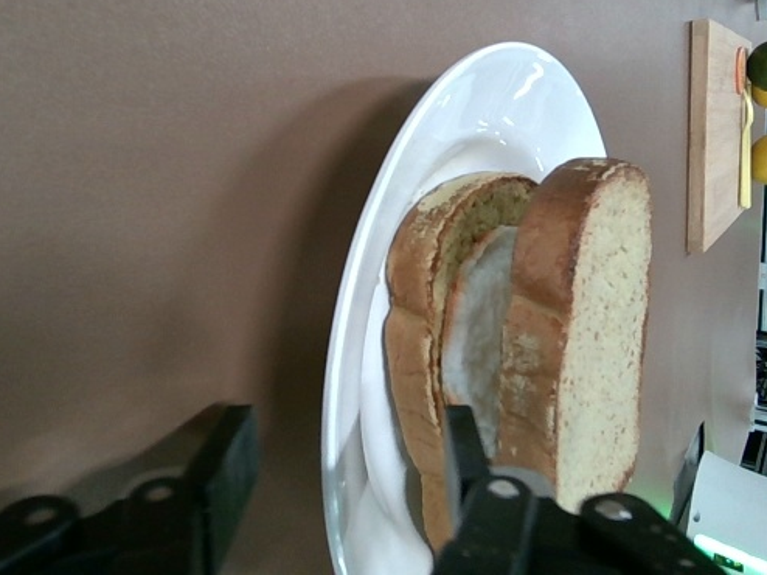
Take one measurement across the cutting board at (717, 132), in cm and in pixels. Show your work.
Physical span ≈ 23.5 cm
Endpoints: (714, 240), (721, 25)
Span in pixels = sqrt((721 - 714)^2 + (240 - 25)^2) = 215 px
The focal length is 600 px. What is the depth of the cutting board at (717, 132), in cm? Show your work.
Distance from the camera = focal length * physical span / span in pixels = 600 * 23.5 / 215 = 65.6 cm
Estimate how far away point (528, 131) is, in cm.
24.8
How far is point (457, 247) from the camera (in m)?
0.21
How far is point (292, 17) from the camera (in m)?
0.17
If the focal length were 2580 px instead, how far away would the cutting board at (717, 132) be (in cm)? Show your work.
Distance from the camera = focal length * physical span / span in pixels = 2580 * 23.5 / 215 = 282.0 cm
